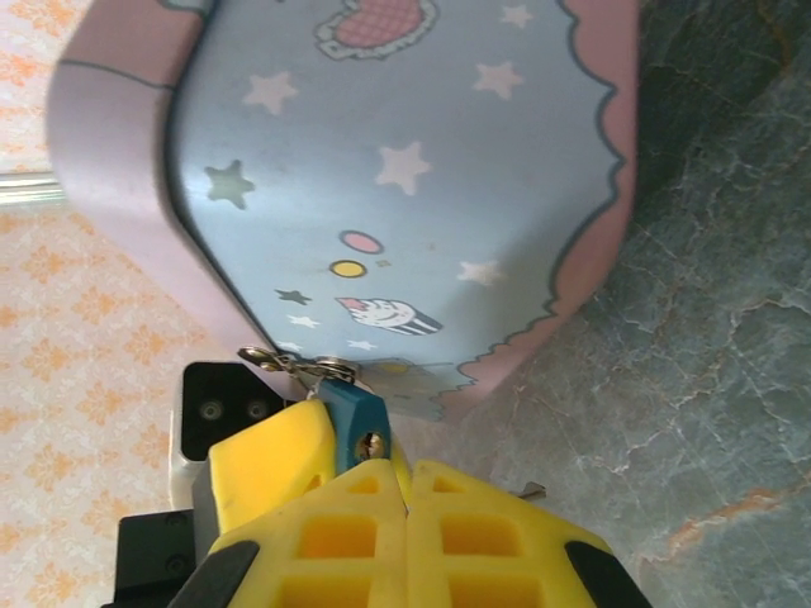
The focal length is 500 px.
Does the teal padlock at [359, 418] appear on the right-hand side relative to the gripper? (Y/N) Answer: N.
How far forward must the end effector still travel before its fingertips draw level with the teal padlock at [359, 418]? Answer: 0.021 m.
